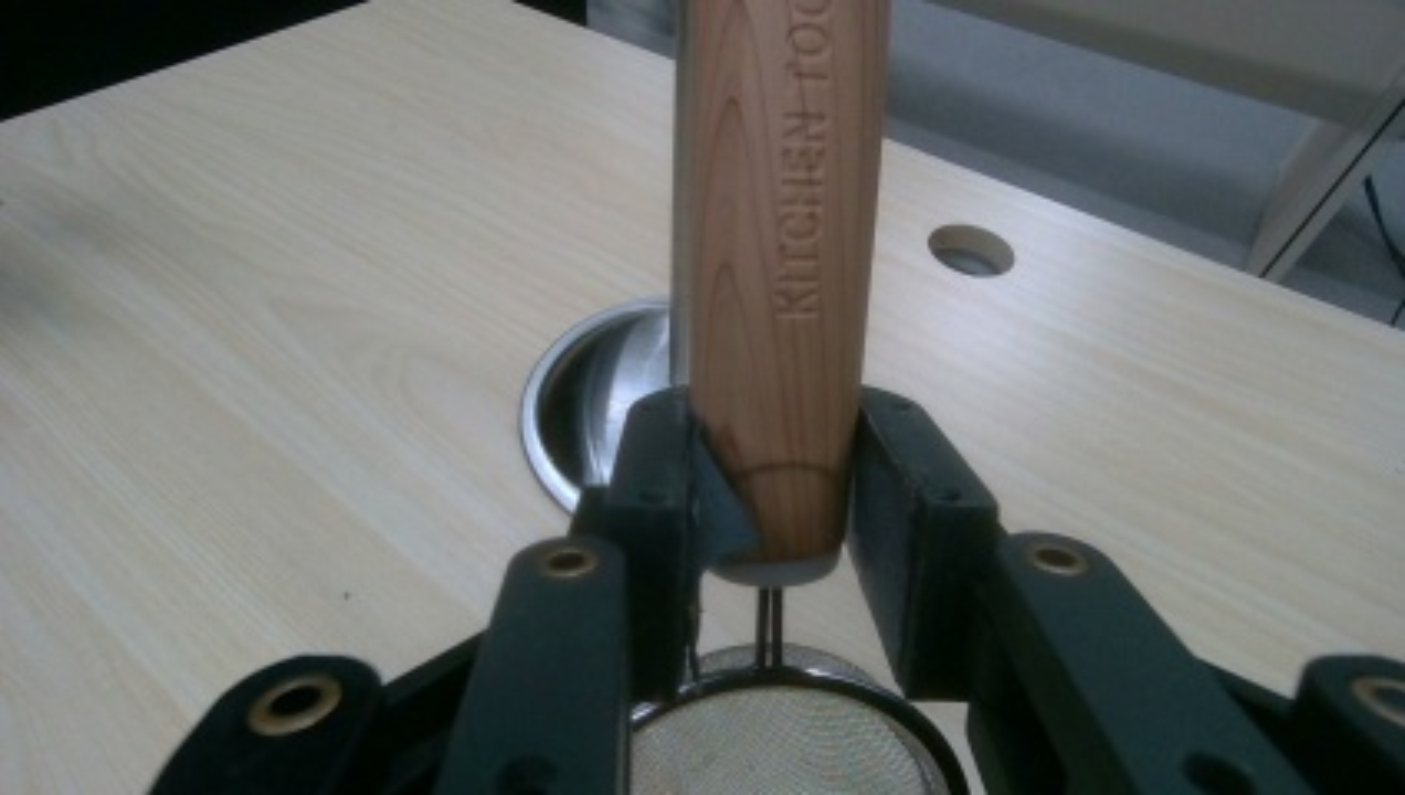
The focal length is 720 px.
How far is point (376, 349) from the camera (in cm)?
34.4
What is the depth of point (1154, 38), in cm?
151.5
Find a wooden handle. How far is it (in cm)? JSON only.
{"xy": [783, 57], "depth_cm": 8.3}
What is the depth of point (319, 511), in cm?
28.6
